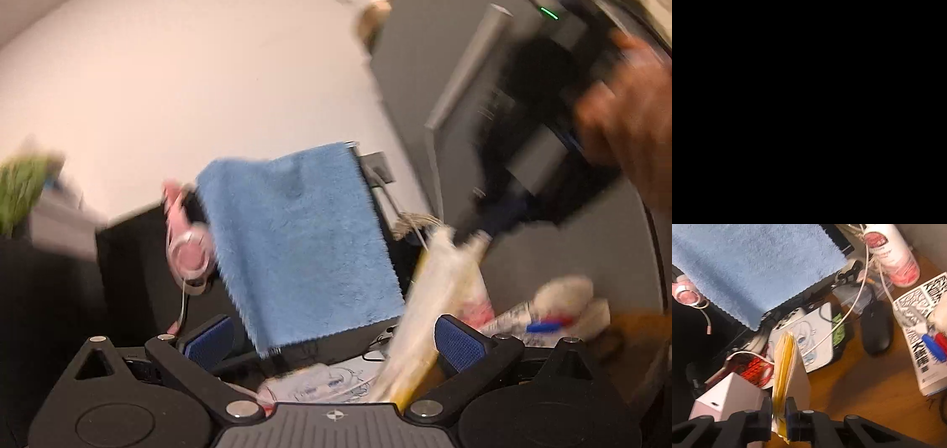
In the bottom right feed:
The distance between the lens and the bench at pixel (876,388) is 30 cm.
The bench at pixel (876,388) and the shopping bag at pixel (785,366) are 20 cm apart.
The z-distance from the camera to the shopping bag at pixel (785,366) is 15 cm.
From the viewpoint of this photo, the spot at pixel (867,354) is 36 cm away.
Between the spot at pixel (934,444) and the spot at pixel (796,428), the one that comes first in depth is the spot at pixel (796,428).
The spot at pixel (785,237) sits 42 cm from the camera.
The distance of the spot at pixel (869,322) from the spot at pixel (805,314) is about 22 cm.
